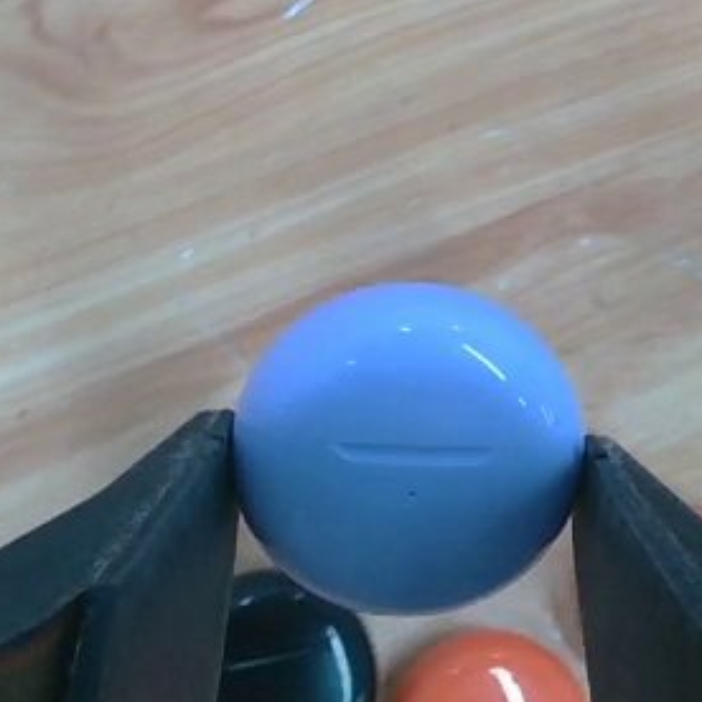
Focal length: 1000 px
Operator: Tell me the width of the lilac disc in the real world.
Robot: 4.6 centimeters
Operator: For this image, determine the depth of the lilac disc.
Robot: 12.7 centimeters
